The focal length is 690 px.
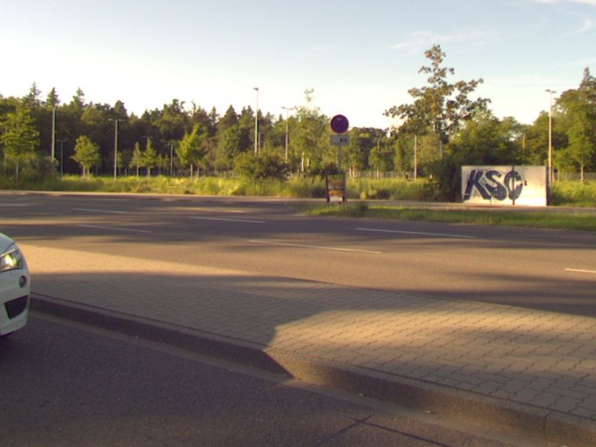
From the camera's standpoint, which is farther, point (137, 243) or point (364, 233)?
point (364, 233)

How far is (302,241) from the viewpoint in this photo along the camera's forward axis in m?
13.8

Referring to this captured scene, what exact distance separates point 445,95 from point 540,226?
13.1 meters

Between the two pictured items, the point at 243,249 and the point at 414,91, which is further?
the point at 414,91

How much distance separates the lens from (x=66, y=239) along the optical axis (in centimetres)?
1429

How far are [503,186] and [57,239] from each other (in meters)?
17.0

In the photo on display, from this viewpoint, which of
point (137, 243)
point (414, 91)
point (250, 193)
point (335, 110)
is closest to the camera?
point (137, 243)

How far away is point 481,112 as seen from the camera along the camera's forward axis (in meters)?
28.8

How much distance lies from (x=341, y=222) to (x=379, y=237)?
462cm

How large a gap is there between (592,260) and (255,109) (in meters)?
49.4

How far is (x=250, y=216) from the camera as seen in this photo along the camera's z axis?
21331mm

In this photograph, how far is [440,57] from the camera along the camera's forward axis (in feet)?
92.2

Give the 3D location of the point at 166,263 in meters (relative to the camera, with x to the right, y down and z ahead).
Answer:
(-1.96, 0.57, 10.39)

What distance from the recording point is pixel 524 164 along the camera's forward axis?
90.2ft

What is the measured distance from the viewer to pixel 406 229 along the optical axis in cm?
1695

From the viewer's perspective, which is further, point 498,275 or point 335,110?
point 335,110

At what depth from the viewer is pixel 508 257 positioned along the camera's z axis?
11.1m

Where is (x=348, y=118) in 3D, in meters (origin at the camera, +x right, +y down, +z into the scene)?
(1.59, -3.20, 21.57)

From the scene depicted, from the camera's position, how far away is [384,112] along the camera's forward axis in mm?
28991

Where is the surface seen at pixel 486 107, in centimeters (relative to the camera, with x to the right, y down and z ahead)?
(780, -465, 2855)

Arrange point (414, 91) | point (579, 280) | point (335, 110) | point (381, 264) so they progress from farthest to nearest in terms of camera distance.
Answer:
point (414, 91), point (335, 110), point (381, 264), point (579, 280)

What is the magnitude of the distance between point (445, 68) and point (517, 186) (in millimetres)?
6301

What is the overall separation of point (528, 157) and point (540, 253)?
686 inches
